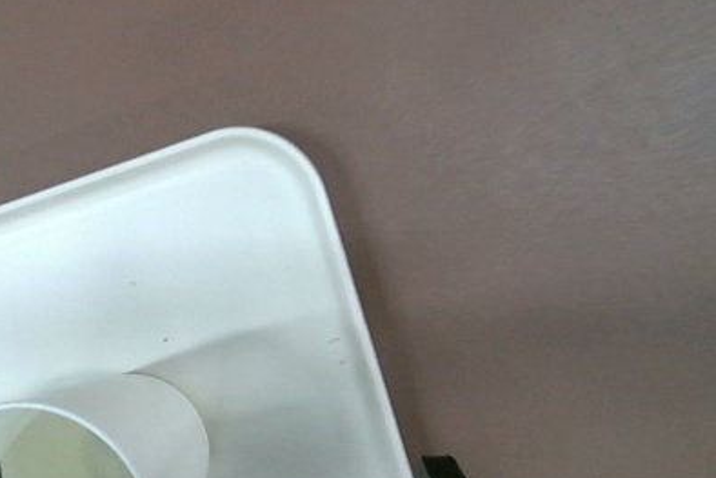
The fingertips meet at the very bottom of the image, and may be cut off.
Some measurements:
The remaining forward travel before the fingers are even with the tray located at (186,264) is 10.9 centimeters.
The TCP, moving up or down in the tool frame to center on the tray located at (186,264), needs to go 2.8 centimeters up.
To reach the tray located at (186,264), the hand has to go left.
